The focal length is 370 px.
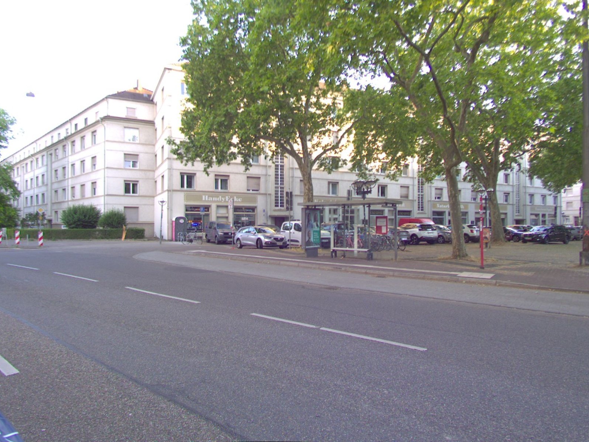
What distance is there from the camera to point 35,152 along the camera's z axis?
61.1 meters

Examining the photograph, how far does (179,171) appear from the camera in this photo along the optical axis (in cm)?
3548

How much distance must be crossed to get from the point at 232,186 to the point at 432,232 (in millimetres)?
20044

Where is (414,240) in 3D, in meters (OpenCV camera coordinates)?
(9.04, 1.45, 28.43)

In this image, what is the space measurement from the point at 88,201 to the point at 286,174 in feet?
81.3

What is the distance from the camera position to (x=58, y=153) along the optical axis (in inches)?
2039

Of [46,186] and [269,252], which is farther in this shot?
[46,186]

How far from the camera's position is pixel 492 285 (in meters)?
10.5

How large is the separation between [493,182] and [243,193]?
2270 cm

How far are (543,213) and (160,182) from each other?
205 feet

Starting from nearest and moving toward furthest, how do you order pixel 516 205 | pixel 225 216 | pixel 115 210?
pixel 225 216, pixel 115 210, pixel 516 205

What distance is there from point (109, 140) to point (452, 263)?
3903cm

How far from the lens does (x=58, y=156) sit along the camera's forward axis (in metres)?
51.7

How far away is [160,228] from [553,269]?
34276 millimetres

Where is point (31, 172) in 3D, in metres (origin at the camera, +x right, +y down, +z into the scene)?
(-45.45, -8.17, 60.85)

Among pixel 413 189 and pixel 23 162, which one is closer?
pixel 413 189

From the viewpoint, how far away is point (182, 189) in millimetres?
35736

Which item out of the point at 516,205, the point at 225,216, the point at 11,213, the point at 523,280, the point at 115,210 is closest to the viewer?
the point at 523,280

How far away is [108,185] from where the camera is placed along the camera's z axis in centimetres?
4038

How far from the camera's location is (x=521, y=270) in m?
12.4

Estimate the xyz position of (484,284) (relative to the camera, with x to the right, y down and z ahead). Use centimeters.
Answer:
(538, 174, 1080)

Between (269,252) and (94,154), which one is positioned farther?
(94,154)

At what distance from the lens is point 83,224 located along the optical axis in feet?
118
